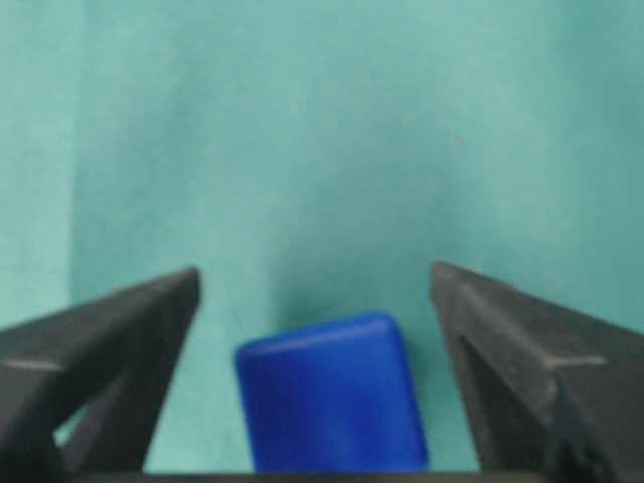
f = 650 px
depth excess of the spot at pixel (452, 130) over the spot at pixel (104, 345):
9.6 centimeters.
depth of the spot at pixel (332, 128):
20.3 centimeters.
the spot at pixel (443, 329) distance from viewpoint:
14.6 centimeters.
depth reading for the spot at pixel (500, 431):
11.9 centimeters.
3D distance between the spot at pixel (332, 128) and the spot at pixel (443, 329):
8.3 centimeters.
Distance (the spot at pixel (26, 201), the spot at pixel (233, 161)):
6.6 centimeters.
